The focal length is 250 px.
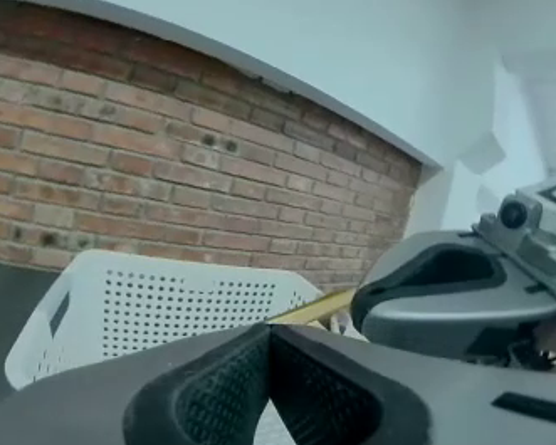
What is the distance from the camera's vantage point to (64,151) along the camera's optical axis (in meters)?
0.507

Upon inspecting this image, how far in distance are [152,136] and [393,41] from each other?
3.134 ft

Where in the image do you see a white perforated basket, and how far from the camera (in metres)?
[148,311], 0.360 metres

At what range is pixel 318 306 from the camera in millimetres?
356

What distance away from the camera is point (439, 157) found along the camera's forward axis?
1128 millimetres

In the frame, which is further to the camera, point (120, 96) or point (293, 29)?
point (293, 29)

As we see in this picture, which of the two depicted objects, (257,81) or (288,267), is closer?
(257,81)

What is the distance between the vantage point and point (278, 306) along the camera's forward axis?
0.467 metres

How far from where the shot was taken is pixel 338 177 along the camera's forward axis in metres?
0.989

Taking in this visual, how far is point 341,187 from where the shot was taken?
1010 millimetres

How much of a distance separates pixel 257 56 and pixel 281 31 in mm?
114

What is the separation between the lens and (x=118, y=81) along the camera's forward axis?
1.735 feet

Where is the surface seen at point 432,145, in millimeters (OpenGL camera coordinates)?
(744, 359, -1073)

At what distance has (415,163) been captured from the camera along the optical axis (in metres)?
1.262

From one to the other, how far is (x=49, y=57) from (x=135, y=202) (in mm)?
453

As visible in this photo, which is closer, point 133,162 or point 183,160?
point 133,162

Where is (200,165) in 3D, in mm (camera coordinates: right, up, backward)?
(-226, 166, -703)

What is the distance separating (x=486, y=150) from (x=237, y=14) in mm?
1344
